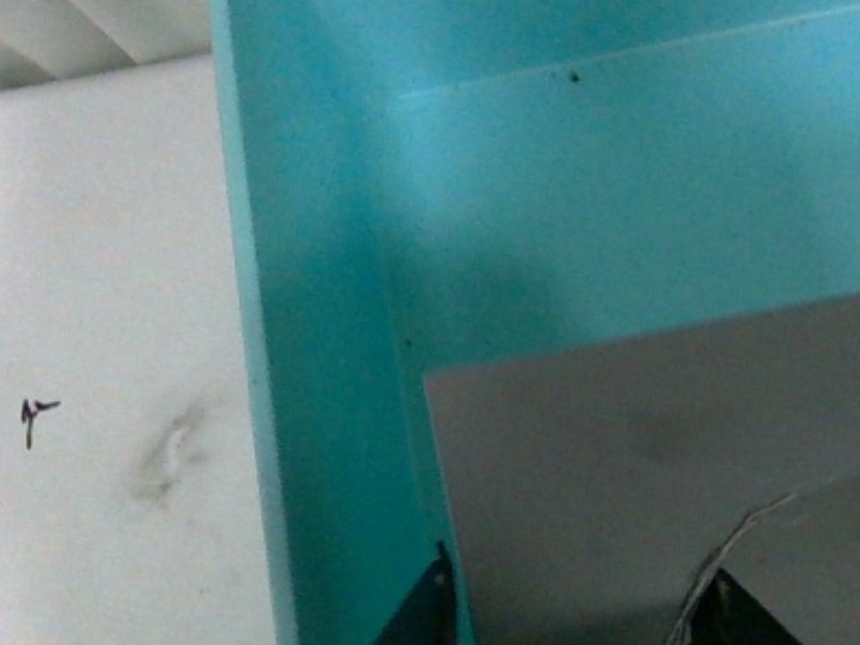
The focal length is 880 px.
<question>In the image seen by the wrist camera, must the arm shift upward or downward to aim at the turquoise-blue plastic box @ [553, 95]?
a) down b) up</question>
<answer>b</answer>
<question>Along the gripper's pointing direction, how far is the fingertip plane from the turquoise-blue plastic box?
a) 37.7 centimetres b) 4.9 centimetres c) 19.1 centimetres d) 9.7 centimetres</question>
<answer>c</answer>
